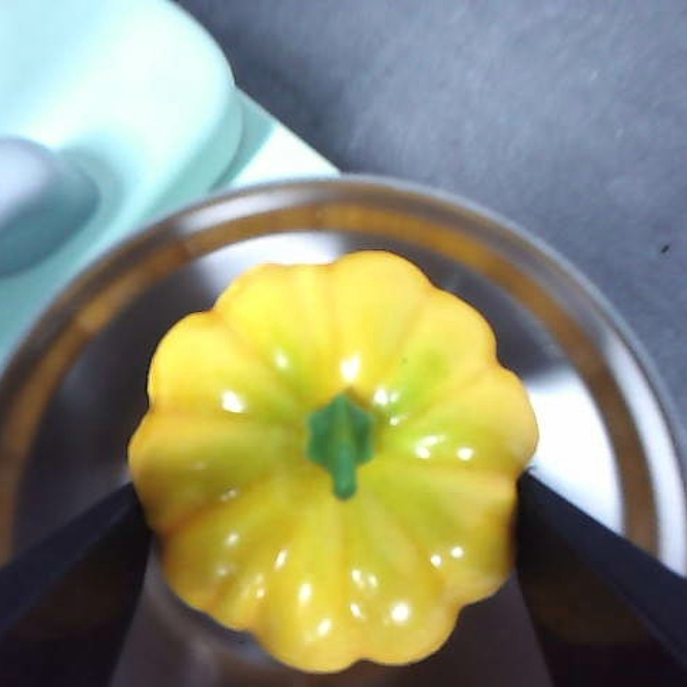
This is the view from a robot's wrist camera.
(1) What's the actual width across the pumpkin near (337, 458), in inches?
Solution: That'd be about 2.6 inches.
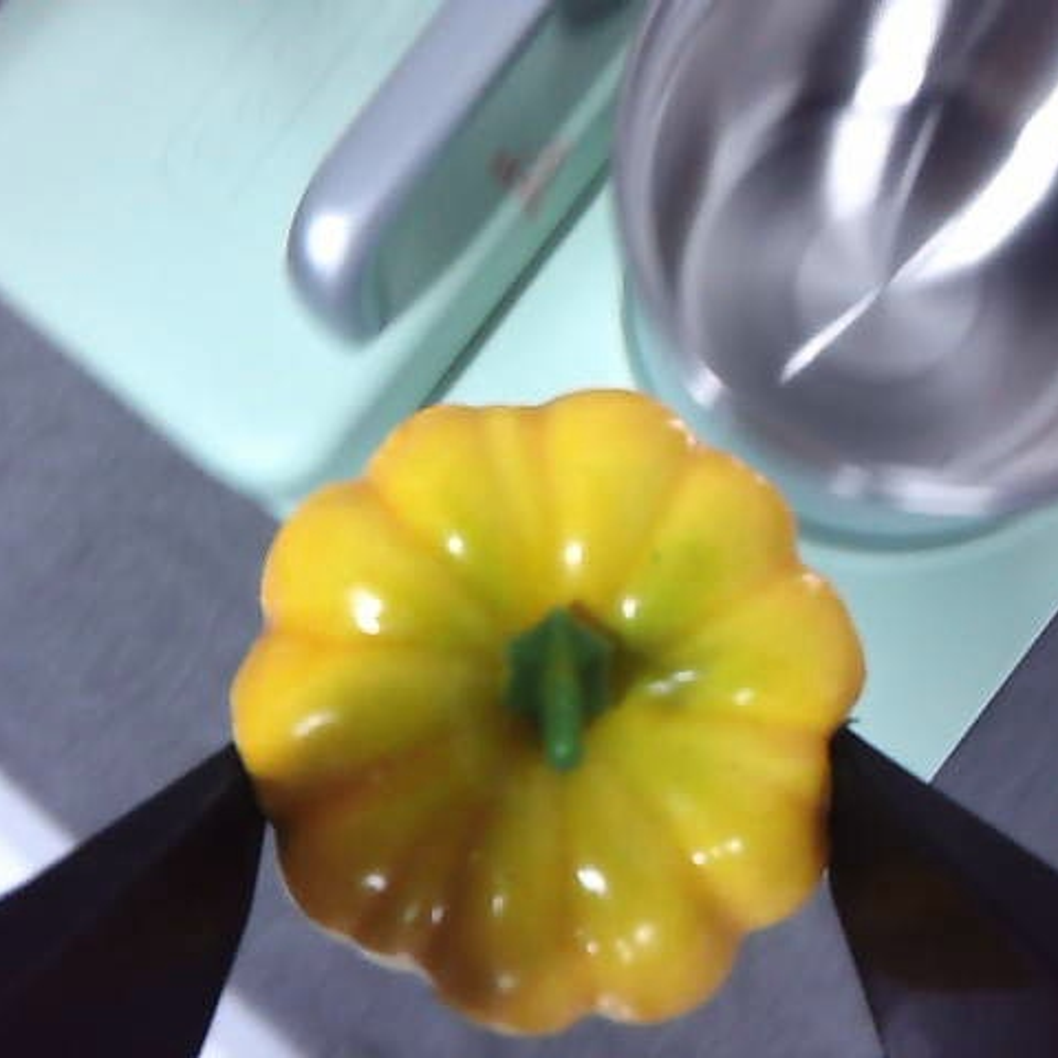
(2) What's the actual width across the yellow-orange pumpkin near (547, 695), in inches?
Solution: That'd be about 2.7 inches.
